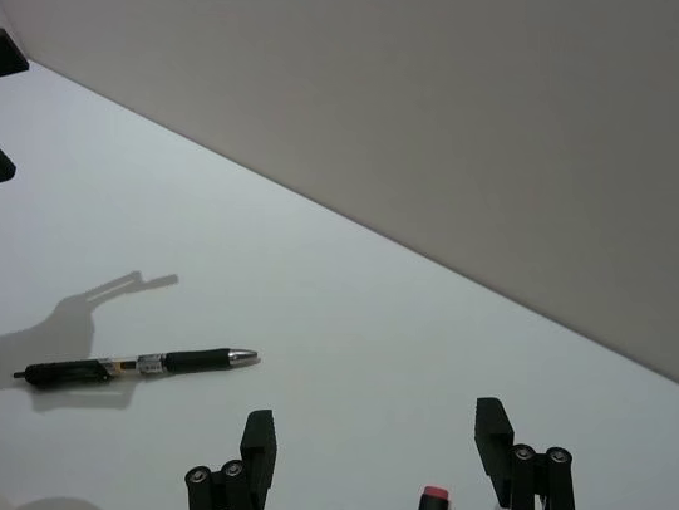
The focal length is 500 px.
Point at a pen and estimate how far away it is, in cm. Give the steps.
Position in the image: (94, 369)
Endpoints: (15, 378), (258, 357)
Span in pixels = sqrt((258 - 15)^2 + (378 - 357)^2) = 244 px
Actual span: about 15.4 cm
Distance from the camera = focal length * actual span / span in pixels = 500 * 15.4 / 244 = 31.6 cm
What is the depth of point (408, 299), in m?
0.341
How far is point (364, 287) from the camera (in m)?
0.353
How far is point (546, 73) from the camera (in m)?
0.235
